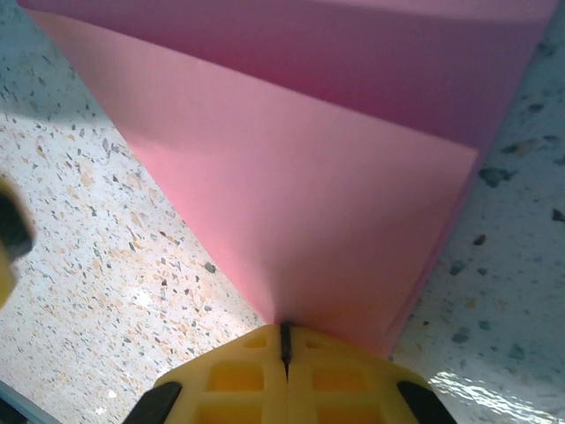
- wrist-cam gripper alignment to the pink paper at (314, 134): Right 0.4 cm / up 5.7 cm.
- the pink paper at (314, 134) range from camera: 6.4 cm.
